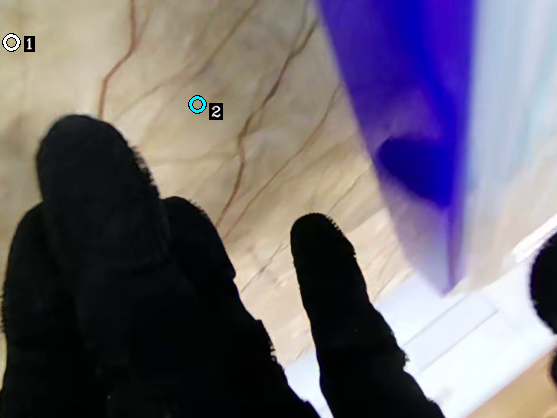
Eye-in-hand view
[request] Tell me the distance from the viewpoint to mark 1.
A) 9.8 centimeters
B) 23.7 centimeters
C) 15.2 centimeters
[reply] A
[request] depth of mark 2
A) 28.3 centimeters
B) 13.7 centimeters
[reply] B
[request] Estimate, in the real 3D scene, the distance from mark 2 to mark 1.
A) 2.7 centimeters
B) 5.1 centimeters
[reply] B
